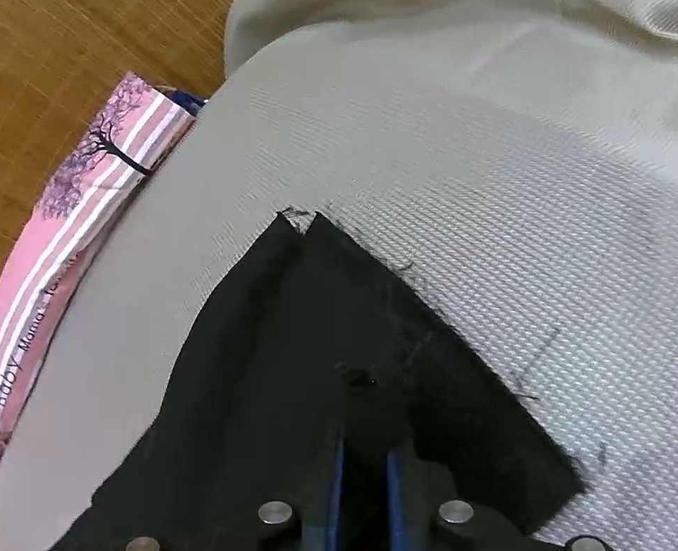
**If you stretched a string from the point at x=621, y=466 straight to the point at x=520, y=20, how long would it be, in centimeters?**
Looks like 37 cm.

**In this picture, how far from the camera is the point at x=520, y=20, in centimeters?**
Estimated at 32 cm.

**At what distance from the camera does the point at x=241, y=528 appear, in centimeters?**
Somewhere near 7 cm.

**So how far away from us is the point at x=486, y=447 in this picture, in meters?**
Approximately 0.13 m.

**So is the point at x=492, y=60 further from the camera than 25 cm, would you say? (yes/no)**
yes

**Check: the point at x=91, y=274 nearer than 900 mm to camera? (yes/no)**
yes

